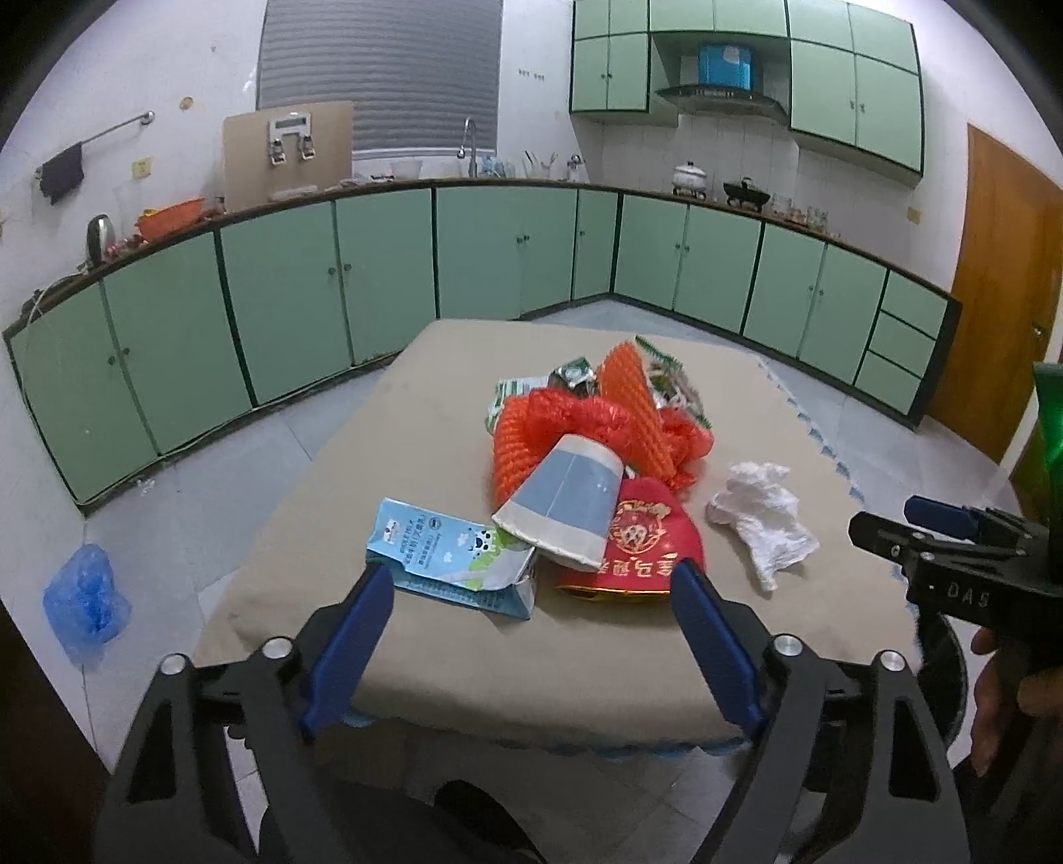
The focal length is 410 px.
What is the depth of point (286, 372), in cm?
131.8
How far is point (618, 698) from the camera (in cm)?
20.2
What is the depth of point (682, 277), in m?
2.149
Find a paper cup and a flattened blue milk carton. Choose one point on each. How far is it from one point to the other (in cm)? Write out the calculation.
Paper cup: at (565, 506), depth: about 24.6 cm
Flattened blue milk carton: at (452, 565), depth: about 25.3 cm
Gap in the image plane: about 8.2 cm
Depth gap = 25.3 - 24.6 = 0.7 cm
Straight-line distance = sqrt(gap in the image plane^2 + depth gap^2) = sqrt(8.2^2 + 0.7^2) = 8.2 cm
